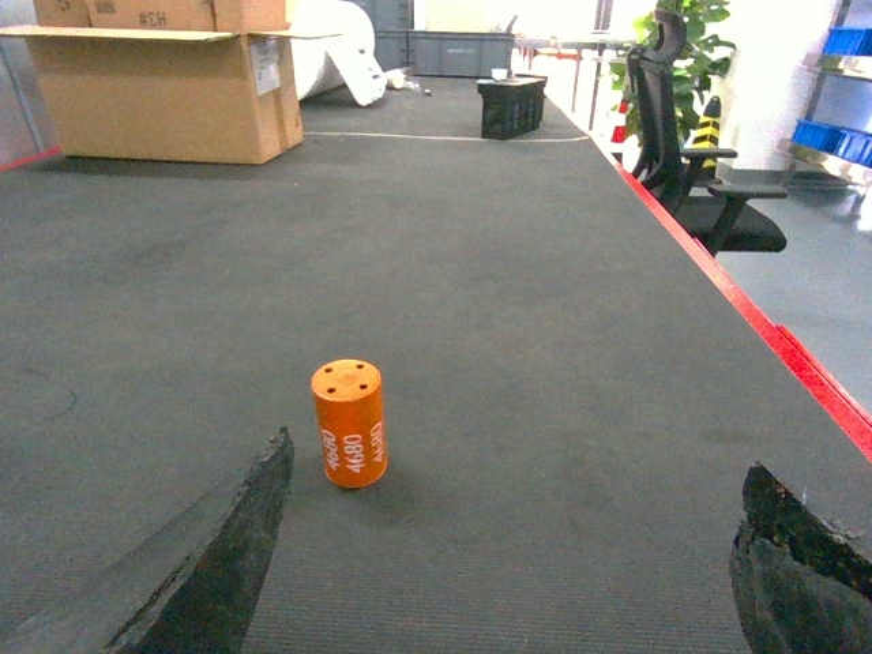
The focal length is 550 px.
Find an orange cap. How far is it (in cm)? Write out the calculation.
Location: (346, 384)
Edges: (344, 359), (354, 488)
Span in pixels = √((354 − 344)² + (488 − 359)²) = 129 px
True span ≈ 9.0 cm
Distance from the camera = focal length × true span / span in pixels = 550 × 9.0 / 129 = 38.4 cm
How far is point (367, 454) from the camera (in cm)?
36.9
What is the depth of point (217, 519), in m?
0.078
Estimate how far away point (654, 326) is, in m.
0.598
